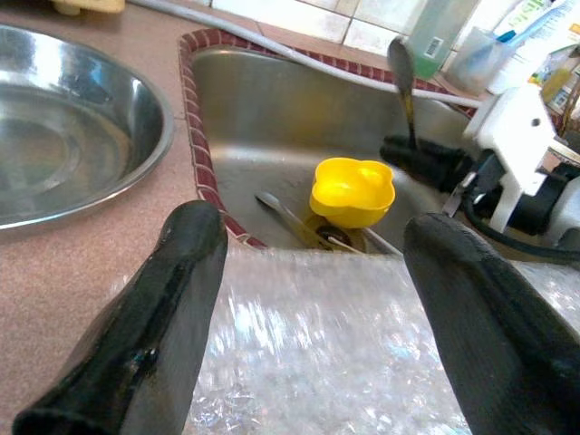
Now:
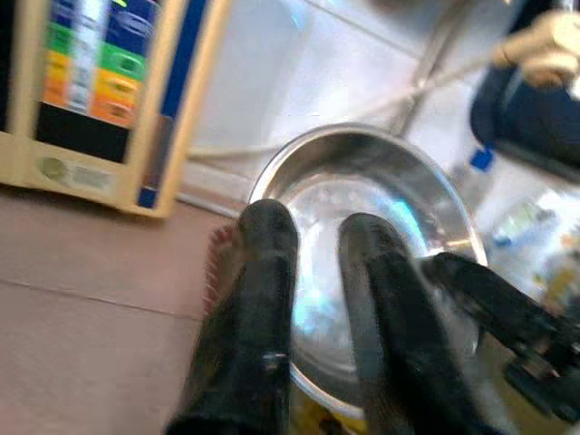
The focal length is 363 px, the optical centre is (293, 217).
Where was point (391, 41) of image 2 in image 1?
out of view
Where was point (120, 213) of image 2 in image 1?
[57, 12]
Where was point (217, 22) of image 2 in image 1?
out of view
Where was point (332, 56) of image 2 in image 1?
out of view
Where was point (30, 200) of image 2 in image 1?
out of view
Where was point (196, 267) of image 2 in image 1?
[166, 70]
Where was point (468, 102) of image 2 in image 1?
out of view
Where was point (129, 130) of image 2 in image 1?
out of view
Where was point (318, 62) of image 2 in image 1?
out of view
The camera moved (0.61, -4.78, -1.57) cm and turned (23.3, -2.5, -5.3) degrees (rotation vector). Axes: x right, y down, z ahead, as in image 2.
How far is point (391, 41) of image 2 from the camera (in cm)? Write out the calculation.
In image 1: out of view, so can't triangulate
Depth by eye ≈ 48.7 cm
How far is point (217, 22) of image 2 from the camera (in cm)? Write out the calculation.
In image 1: out of view, so can't triangulate
Depth by eye ≈ 28.8 cm
